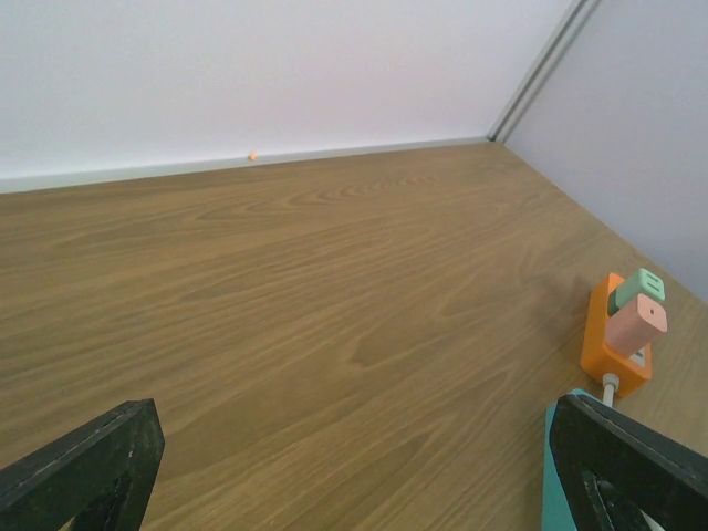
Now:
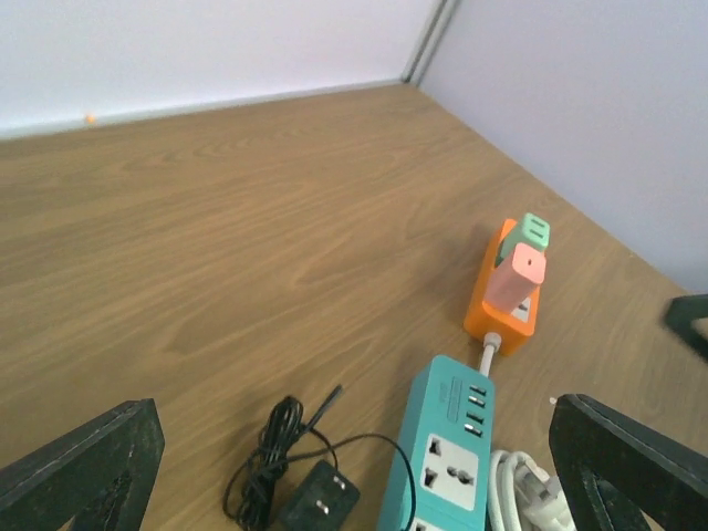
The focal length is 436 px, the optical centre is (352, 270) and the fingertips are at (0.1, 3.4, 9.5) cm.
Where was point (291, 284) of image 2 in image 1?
[437, 315]
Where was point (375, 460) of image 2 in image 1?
[530, 478]
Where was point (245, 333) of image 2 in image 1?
[409, 353]
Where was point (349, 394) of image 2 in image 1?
[498, 417]
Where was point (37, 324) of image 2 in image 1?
[252, 328]
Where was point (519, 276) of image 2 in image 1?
[645, 323]
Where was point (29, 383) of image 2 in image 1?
[256, 377]
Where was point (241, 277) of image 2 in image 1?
[397, 304]
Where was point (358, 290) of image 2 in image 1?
[491, 325]
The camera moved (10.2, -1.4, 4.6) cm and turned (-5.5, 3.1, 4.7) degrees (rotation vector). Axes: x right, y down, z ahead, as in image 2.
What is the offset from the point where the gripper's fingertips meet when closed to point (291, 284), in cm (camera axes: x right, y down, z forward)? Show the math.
In image 1: (437, 315)
Lens distortion: small
With the camera's turn undone = (437, 315) rotated by (5.5, -3.1, -4.7) degrees = (414, 267)
Parallax in x = 414 - 291 = 123 px
Pixels from centre = 414 - 352 = 62 px
Depth = (focal length * move right - pixels from centre * move ahead) / parallax = (436 * 10.2 - 62 * 4.6) / 123 = (4447.2 - 285.2) / 123 = 4162 / 123 = 33.8 cm
Right of the camera = (x - centre x) * depth / focal length = (291 - 352) * 33.8 / 436 = -4.7 cm
Down from the camera = (y - centre y) * depth / focal length = (284 - 270) * 33.8 / 436 = 1.1 cm
From the fingertips = (right, down, depth) - fingertips = (-4.7, 1.1, 33.8) - (0.1, 3.4, 9.5) = (-4.8, -2.3, 24.3) cm
Between the fingers? no
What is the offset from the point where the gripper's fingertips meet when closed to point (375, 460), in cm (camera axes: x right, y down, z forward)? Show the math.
In image 1: (530, 478)
Lens distortion: small
With the camera's turn undone = (530, 478) rotated by (5.5, -3.1, -4.7) degrees = (511, 412)
Parallax in x = 511 - 375 = 136 px
Pixels from centre = 511 - 352 = 159 px
Depth = (focal length * move right - pixels from centre * move ahead) / parallax = (436 * 10.2 - 159 * 4.6) / 136 = (4447.2 - 731.4) / 136 = 3715.8 / 136 = 27.3 cm
Right of the camera: about 1.5 cm
Down from the camera: about 12.1 cm
From the fingertips = (right, down, depth) - fingertips = (1.5, 12.1, 27.3) - (0.1, 3.4, 9.5) = (1.4, 8.7, 17.8) cm
Between the fingers? no
